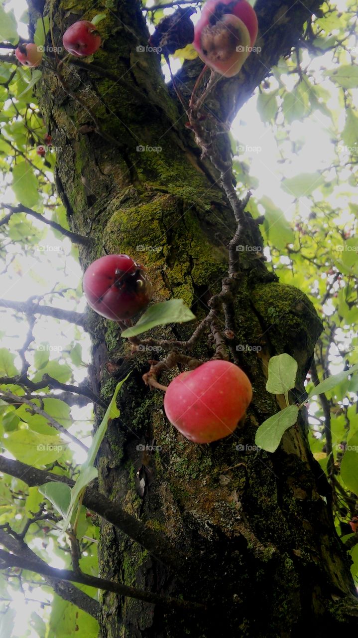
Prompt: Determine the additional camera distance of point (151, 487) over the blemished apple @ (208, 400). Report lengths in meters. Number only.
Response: 0.064

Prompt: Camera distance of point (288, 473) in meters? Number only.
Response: 0.396

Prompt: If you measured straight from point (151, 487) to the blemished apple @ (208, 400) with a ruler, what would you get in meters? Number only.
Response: 0.105

